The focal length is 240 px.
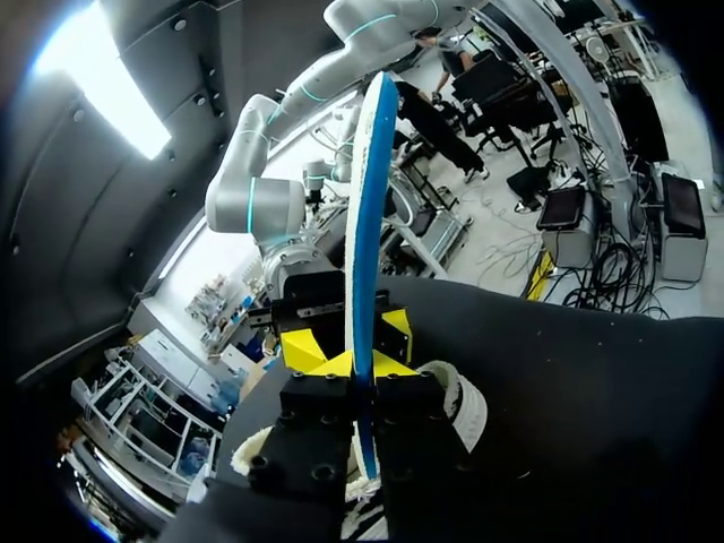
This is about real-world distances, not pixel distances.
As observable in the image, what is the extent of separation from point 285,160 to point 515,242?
430.1 centimetres

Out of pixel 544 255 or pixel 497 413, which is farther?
pixel 544 255

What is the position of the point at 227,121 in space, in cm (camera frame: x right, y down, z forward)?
(-220.7, -234.0, 288.8)

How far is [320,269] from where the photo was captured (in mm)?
251

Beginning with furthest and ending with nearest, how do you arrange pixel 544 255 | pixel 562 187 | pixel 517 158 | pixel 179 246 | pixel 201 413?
pixel 179 246 > pixel 201 413 > pixel 517 158 > pixel 544 255 > pixel 562 187

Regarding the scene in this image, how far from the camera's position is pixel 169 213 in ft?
11.430

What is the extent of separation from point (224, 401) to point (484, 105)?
14.875 ft

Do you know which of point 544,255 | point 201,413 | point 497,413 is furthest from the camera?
point 201,413

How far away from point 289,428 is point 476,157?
116.59 inches

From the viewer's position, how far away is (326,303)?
20.7cm

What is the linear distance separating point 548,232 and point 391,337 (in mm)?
905

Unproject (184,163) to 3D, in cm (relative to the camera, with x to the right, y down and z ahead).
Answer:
(-319.0, -182.5, 307.7)

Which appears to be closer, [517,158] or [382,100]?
[382,100]

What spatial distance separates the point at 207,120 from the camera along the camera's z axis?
2.675 m

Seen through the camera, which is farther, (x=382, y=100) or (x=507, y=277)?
(x=507, y=277)

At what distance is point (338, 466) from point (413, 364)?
0.735ft

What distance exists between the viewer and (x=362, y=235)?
8.0cm

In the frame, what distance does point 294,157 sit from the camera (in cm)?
424.4

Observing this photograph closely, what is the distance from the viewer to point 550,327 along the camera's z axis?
6.00 inches

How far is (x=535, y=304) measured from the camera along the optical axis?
18.0 cm

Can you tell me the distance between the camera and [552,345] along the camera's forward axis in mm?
140

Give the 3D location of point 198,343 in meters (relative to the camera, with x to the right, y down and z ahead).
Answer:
(-3.373, 1.578, 3.833)

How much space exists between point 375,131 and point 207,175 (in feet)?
17.223
